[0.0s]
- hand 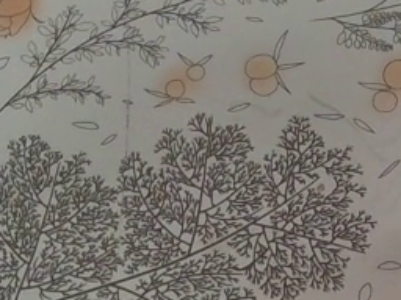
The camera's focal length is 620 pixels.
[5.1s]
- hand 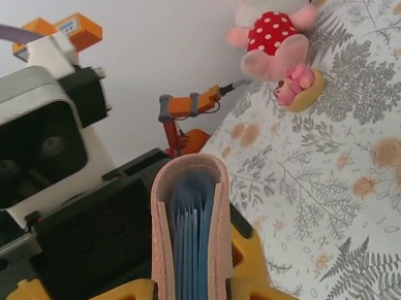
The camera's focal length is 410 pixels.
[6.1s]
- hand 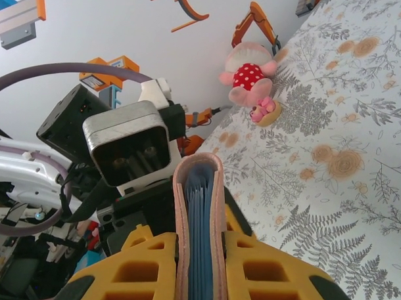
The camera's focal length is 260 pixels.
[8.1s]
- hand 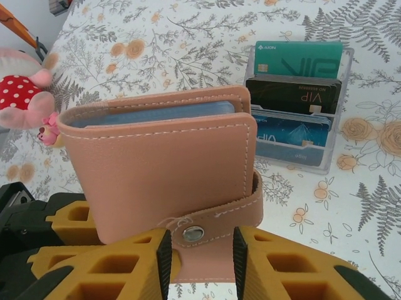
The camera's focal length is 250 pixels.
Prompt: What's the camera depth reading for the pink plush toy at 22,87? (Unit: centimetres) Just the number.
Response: 43.8

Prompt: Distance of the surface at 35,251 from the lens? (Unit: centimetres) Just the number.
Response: 11.0

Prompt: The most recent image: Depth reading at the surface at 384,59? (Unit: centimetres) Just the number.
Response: 28.2

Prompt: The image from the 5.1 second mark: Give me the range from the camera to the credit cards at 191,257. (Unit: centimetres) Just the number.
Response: 8.9

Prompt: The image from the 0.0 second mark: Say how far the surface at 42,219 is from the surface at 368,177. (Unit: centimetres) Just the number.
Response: 11.0

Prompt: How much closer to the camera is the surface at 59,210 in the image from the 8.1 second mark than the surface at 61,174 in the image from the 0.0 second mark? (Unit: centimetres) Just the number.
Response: 8.2

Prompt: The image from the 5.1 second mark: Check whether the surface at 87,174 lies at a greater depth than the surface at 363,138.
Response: No

